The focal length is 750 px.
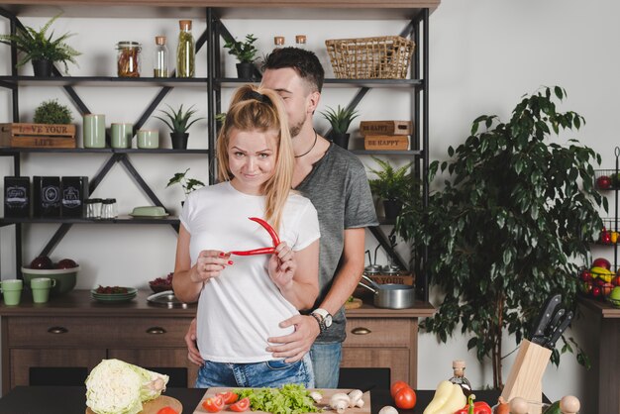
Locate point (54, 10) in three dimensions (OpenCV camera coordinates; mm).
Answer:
(-1318, -1016, 3889)

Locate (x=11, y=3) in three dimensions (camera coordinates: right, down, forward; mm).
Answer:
(-1457, -993, 3670)

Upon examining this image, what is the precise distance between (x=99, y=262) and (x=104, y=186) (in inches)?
16.4

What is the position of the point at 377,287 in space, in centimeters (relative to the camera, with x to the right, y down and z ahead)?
(33, 39, 361)

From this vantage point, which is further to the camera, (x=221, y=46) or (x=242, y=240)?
(x=221, y=46)

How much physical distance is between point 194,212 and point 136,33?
2296mm

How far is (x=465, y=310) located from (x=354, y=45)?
144 centimetres

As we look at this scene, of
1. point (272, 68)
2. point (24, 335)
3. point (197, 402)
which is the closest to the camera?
point (197, 402)

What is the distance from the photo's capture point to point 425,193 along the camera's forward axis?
3.78 meters

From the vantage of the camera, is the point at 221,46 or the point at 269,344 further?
the point at 221,46

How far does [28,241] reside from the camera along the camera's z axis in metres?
4.09

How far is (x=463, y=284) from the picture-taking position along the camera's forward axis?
12.1 ft

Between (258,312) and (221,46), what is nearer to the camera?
(258,312)

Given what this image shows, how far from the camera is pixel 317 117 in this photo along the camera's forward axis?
13.3ft

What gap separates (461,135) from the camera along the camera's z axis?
408cm

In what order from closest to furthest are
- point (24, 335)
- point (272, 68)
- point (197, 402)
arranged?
point (197, 402)
point (272, 68)
point (24, 335)

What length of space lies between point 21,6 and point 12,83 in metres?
0.41

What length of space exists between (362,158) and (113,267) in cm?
148

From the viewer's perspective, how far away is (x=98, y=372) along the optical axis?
1.67 metres

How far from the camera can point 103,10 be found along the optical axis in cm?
383

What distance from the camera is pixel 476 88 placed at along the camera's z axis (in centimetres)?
407

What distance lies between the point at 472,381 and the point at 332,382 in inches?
77.7

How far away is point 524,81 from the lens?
407cm
